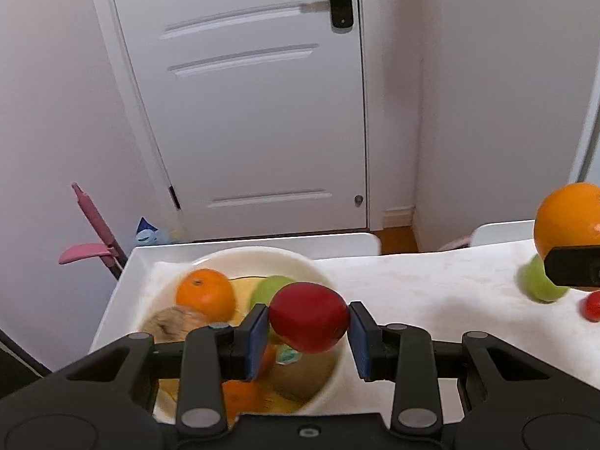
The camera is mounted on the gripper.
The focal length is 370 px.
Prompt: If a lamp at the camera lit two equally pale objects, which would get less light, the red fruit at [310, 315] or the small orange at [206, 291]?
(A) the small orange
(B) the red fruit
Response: A

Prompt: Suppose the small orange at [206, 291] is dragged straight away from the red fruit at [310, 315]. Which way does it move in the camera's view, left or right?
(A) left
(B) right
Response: A

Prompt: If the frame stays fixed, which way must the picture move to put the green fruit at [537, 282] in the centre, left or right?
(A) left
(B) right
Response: A

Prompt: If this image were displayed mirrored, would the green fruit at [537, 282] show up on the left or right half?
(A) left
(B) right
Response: A

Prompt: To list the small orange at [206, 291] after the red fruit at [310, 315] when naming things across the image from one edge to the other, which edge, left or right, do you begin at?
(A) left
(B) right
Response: B

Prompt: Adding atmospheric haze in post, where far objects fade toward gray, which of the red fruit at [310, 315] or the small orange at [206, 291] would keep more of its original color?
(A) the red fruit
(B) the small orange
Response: A

